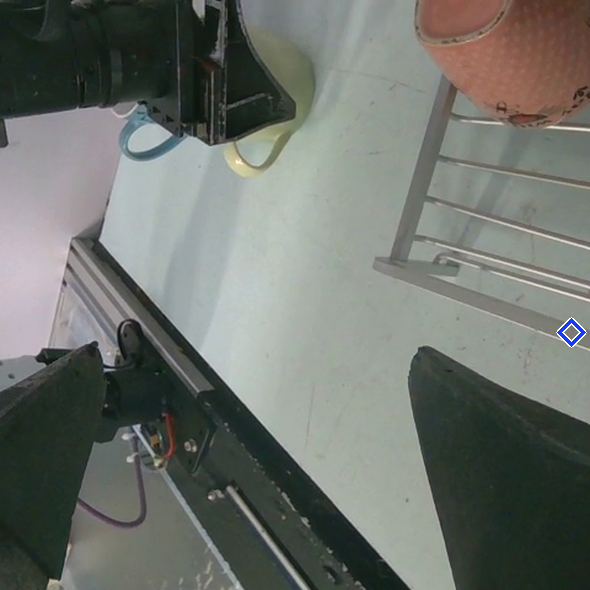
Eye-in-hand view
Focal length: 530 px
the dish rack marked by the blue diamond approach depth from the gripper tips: 4cm.
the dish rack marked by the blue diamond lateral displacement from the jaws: Right: 13cm.
